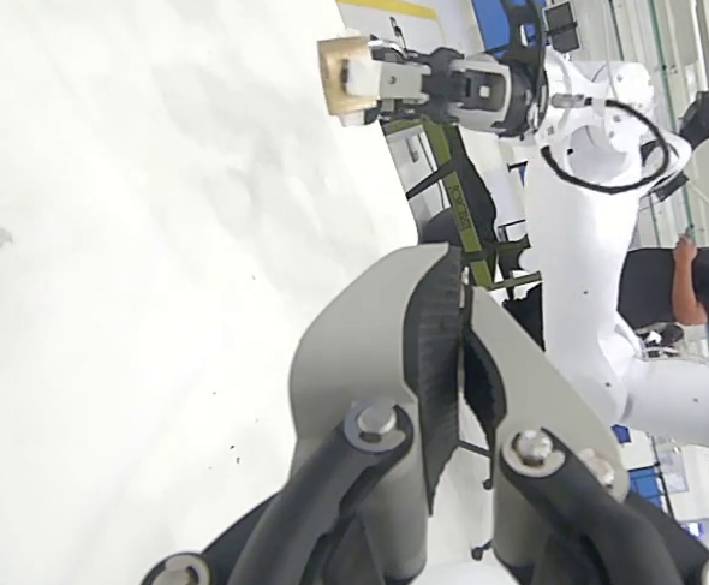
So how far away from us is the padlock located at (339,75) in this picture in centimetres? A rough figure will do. The z-distance from the camera to the padlock located at (339,75) is 36 cm.
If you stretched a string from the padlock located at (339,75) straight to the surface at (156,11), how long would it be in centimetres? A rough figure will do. Going straight from the padlock located at (339,75) to the surface at (156,11) covers 14 cm.
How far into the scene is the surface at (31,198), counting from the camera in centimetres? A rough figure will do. The estimated depth of the surface at (31,198) from the camera is 29 cm.
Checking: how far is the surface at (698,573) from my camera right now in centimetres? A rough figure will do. Judging by eye, the surface at (698,573) is 7 cm from the camera.
